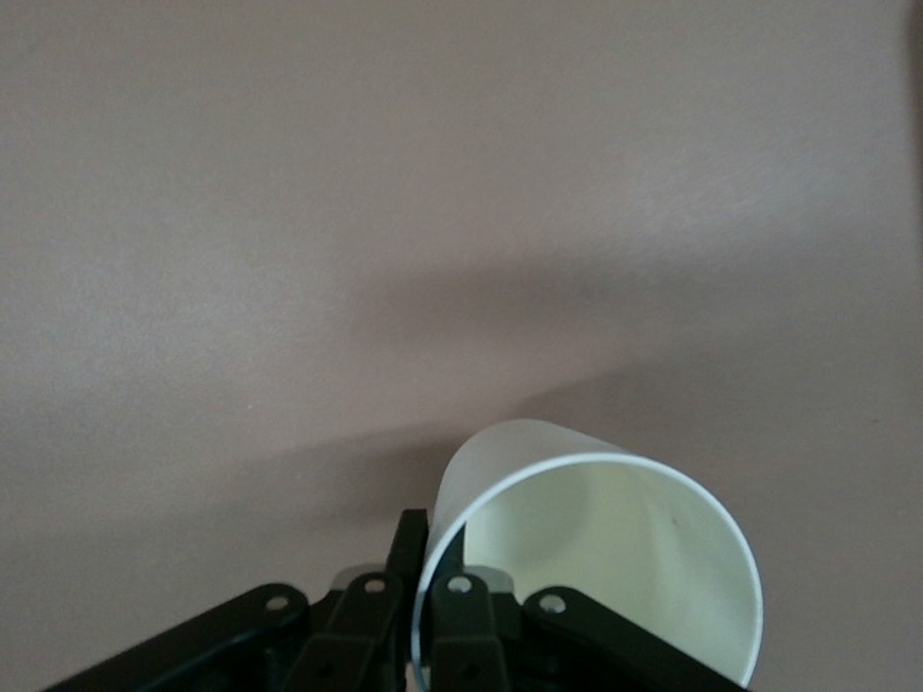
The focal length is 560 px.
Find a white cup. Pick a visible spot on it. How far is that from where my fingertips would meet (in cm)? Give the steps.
Where the fingertips would meet: pixel (431, 563), depth: about 16.4 cm
White cup: pixel (555, 505), depth: about 20.1 cm
Ahead = object depth - fingertip depth = 20.1 - 16.4 = 3.7 cm
Right of the fingertips: about 4.3 cm
Down from the fingertips: about -0.7 cm
Distance = sqrt(ahead^2 + right^2 + down^2) = sqrt(3.7^2 + 4.3^2 + (-0.7)^2) = 5.7 cm
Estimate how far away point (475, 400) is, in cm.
24.4
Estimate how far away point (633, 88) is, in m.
0.241
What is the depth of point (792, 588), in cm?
27.1
